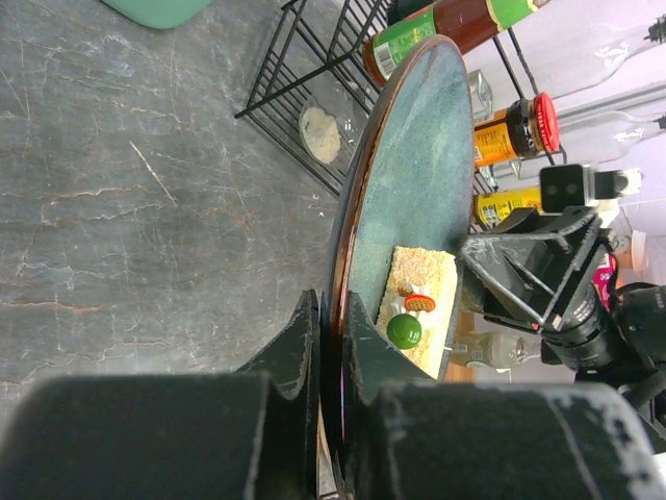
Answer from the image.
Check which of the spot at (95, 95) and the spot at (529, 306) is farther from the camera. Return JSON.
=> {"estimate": "spot at (95, 95)"}
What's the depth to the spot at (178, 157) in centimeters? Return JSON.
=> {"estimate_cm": 40.1}
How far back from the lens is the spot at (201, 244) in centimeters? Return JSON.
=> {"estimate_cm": 41.1}
